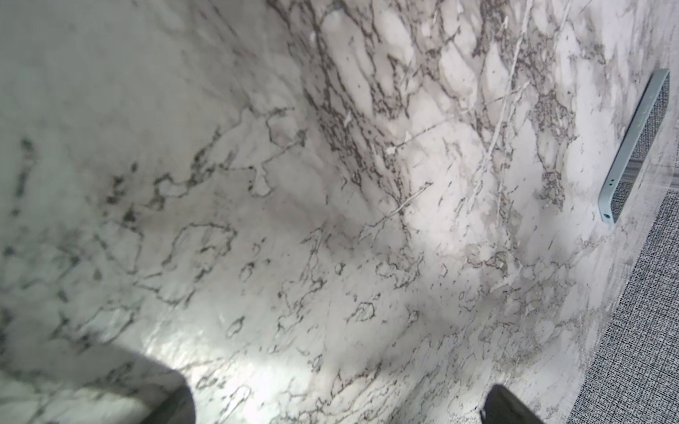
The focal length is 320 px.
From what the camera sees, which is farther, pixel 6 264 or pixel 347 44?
pixel 347 44

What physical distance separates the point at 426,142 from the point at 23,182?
0.13 metres

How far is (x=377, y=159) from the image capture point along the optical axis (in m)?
0.12

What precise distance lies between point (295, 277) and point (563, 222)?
0.27 meters

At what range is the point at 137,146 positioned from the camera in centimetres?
7.2

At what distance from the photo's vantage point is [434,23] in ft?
0.40

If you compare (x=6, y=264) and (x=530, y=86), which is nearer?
(x=6, y=264)

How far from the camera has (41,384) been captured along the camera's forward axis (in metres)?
0.07

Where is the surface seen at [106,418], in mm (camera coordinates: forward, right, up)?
(81, -61, -50)

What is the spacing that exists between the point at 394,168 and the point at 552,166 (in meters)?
0.17

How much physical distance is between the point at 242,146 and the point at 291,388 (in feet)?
0.29

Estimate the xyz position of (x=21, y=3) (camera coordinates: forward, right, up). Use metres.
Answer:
(0.056, -0.056, 0.034)

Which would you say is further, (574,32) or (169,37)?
(574,32)

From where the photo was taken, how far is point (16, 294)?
0.06m

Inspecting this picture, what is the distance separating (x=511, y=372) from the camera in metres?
0.30

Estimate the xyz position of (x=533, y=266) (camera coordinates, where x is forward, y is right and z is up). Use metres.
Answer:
(0.261, 0.156, -0.041)

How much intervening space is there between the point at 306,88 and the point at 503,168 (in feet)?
0.45

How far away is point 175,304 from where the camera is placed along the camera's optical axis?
3.37 inches

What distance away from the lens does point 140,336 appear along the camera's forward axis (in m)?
0.08

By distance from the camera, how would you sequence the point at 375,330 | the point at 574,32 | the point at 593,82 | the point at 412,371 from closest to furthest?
the point at 375,330, the point at 412,371, the point at 574,32, the point at 593,82

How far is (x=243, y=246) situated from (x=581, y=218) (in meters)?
0.35

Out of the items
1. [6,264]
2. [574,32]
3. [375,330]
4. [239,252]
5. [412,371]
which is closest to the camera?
[6,264]

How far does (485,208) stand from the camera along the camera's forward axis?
0.18 m
